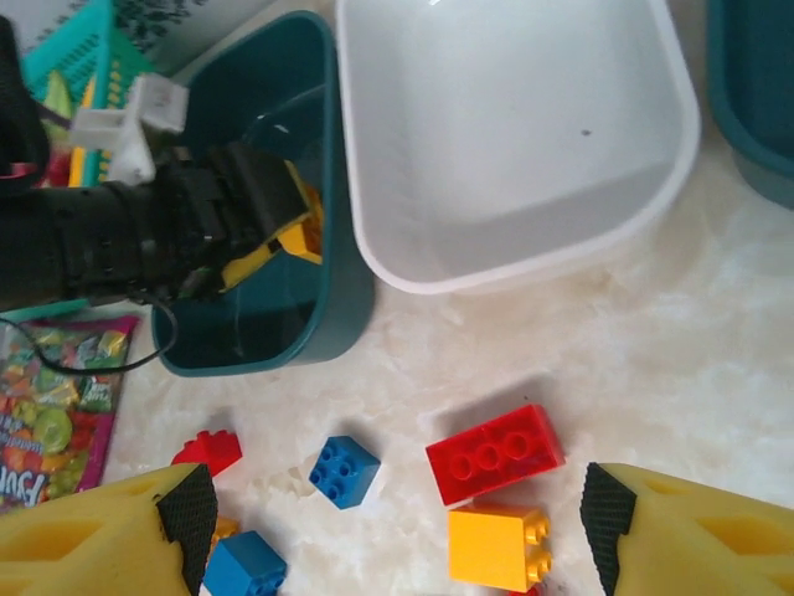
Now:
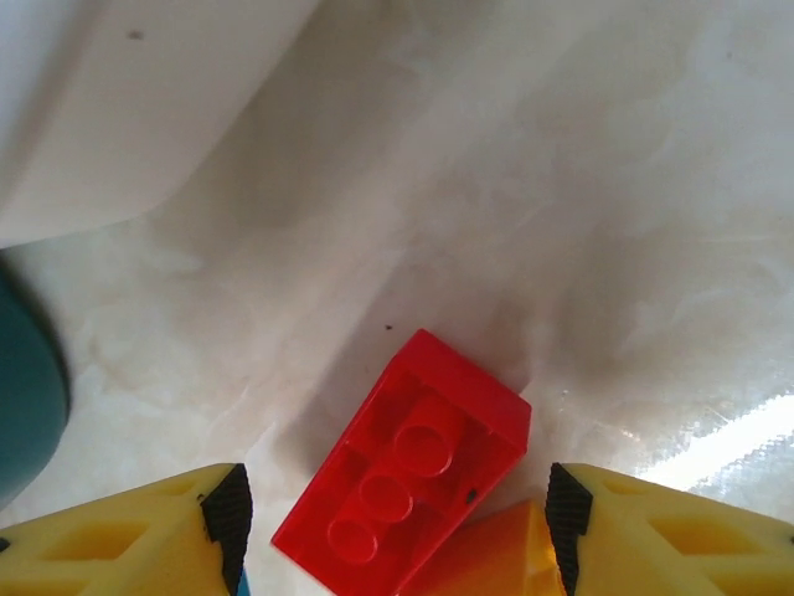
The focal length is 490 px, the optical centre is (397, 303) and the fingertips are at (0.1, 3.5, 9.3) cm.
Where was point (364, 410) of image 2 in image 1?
[497, 419]
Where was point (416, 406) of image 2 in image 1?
[524, 428]
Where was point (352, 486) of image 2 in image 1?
[475, 445]
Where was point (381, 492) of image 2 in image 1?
[486, 454]
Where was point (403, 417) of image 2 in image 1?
[516, 430]
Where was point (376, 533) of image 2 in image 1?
[474, 469]
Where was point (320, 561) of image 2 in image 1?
[441, 469]
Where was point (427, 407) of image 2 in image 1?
[527, 432]
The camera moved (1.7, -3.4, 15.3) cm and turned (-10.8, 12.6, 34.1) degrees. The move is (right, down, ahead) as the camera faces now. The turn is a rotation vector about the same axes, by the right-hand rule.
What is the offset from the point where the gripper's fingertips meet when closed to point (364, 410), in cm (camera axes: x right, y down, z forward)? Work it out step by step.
Same point in image 1: (497, 419)
Lens distortion: small
With the camera's turn undone = (497, 419) rotated by (10.8, -12.6, -34.1) degrees = (412, 286)
Parallax in y = 286 - 410 = -124 px
Pixels from centre = 286 - 303 = -17 px
Depth = (focal length * move down - pixels from centre * move ahead) / parallax = (490 * (-3.4) - (-17) * 15.3) / (-124) = (-1666 - (-260.1)) / (-124) = -1405.9 / (-124) = 11.3 cm
Right of the camera = (x - centre x) * depth / focal length = (364 - 397) * 11.3 / 490 = -0.8 cm
Down from the camera = (y - centre y) * depth / focal length = (410 - 303) * 11.3 / 490 = 2.5 cm
Offset = (right, down, depth) - fingertips = (-0.8, 2.5, 11.3) - (0.1, 3.5, 9.3) = (-0.9, -1.0, 2.0) cm
Would closing now pinch that exact spot? no
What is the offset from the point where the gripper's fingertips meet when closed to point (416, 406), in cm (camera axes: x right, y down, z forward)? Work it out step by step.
Same point in image 1: (524, 428)
Lens distortion: small
With the camera's turn undone = (524, 428) rotated by (10.8, -12.6, -34.1) degrees = (437, 278)
Parallax in y = 278 - 406 = -128 px
Pixels from centre = 278 - 303 = -25 px
Depth = (focal length * move down - pixels from centre * move ahead) / parallax = (490 * (-3.4) - (-25) * 15.3) / (-128) = (-1666 - (-382.5)) / (-128) = -1283.5 / (-128) = 10.0 cm
Right of the camera = (x - centre x) * depth / focal length = (416 - 397) * 10.0 / 490 = 0.4 cm
Down from the camera = (y - centre y) * depth / focal length = (406 - 303) * 10.0 / 490 = 2.1 cm
Offset = (right, down, depth) - fingertips = (0.4, 2.1, 10.0) - (0.1, 3.5, 9.3) = (0.3, -1.4, 0.7) cm
Would closing now pinch that exact spot? maybe
